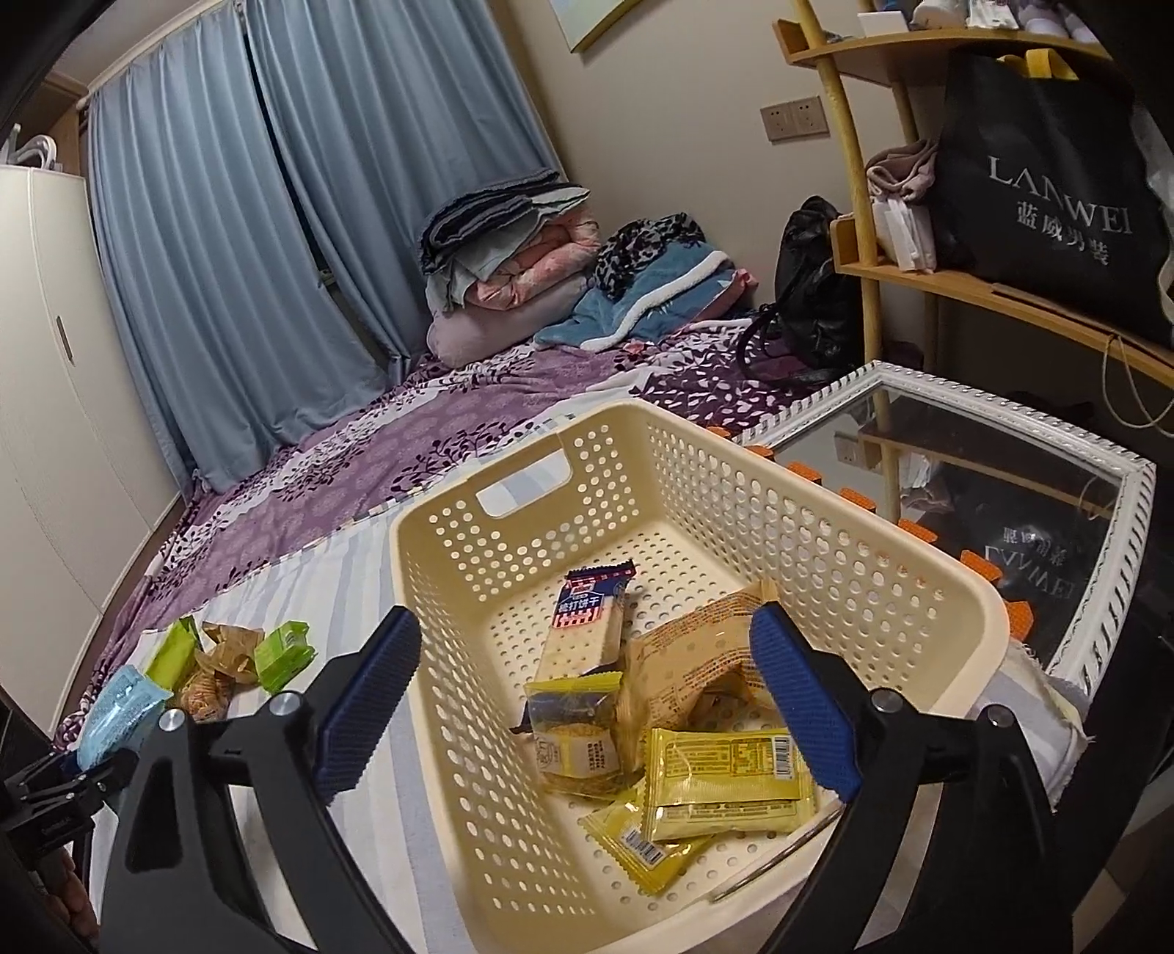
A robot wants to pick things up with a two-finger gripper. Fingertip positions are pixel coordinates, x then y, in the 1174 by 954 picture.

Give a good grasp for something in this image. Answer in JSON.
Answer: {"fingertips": [[258, 685], [313, 627]]}

